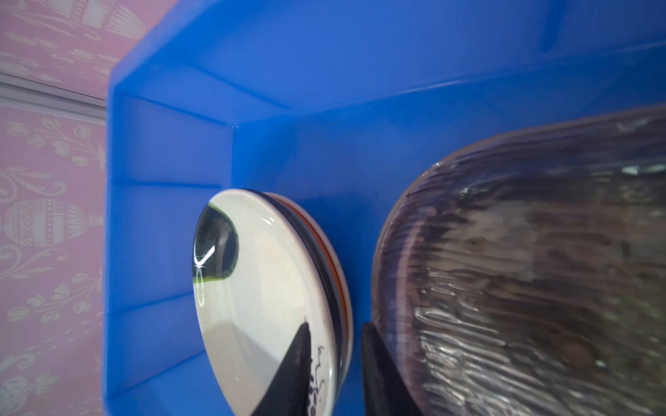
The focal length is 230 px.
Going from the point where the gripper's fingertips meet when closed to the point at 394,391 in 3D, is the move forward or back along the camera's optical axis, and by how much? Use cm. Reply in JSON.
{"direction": "back", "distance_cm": 3.1}

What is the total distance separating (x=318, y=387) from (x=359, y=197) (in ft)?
0.32

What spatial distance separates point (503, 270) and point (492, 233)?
0.02 metres

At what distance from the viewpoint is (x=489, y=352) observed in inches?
4.03

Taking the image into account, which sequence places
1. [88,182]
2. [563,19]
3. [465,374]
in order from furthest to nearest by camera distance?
[88,182] → [465,374] → [563,19]

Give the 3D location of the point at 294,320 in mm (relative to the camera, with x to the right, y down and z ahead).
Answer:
(-25, 72, 154)

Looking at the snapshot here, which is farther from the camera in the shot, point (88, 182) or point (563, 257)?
point (88, 182)

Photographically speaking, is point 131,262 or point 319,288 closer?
point 319,288

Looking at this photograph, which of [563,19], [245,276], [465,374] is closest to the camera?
[563,19]

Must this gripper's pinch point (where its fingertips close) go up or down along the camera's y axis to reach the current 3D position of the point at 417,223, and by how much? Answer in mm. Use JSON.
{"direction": "up", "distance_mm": 42}

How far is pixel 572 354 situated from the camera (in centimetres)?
8.7

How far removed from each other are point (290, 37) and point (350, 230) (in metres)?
0.10

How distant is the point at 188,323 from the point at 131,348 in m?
0.04

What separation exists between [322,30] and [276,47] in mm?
25

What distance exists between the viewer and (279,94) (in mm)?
151

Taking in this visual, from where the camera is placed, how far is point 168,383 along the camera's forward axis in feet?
0.65

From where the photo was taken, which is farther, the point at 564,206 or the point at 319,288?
the point at 319,288

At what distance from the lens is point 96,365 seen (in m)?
0.49

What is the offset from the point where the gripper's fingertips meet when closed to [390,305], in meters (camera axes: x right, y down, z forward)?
(0.028, -0.003, 0.022)

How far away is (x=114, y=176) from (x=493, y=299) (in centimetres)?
25.6

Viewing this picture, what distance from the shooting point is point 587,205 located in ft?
0.24

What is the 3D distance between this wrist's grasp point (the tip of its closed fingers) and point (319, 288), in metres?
0.02

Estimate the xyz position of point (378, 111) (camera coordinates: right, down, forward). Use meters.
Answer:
(0.028, -0.053, 0.144)

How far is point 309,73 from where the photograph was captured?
4.85 inches

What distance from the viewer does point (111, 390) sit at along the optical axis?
0.18m

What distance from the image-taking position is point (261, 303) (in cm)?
17.2

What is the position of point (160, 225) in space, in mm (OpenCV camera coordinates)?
(-151, 18, 204)
